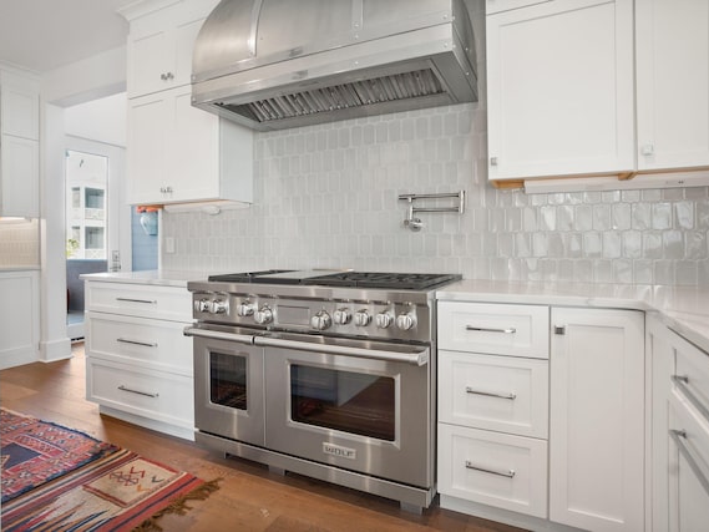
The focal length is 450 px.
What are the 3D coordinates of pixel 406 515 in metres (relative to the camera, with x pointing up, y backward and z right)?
(-1.03, -1.86, 0.21)

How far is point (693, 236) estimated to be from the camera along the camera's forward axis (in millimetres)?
2016

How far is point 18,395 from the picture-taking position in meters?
3.37

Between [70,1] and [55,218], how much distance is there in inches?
85.8

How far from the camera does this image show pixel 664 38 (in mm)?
1758

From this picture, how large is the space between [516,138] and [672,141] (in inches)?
22.6

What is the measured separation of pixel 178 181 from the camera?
9.74 ft

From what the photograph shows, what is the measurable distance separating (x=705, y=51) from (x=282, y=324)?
6.58 ft

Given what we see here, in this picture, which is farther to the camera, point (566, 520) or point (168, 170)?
point (168, 170)

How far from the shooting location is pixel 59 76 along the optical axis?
4.21 m

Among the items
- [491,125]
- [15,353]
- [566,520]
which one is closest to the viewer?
[566,520]

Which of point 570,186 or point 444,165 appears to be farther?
point 444,165

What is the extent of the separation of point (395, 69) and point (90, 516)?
233cm

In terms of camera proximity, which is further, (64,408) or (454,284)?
(64,408)

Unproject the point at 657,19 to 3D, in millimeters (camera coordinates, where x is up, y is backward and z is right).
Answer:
(955, -1765, 1171)

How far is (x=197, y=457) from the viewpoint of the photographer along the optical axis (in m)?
2.36

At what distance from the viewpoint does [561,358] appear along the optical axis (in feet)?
5.40

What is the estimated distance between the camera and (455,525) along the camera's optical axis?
180cm

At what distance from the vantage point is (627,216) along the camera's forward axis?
2120 mm

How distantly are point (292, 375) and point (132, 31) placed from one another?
8.93 feet

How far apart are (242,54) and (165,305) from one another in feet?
4.65

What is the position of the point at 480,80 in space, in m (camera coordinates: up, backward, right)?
(0.98, -2.41, 0.67)

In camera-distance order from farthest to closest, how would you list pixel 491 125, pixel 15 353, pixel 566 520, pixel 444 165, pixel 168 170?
pixel 15 353 → pixel 168 170 → pixel 444 165 → pixel 491 125 → pixel 566 520
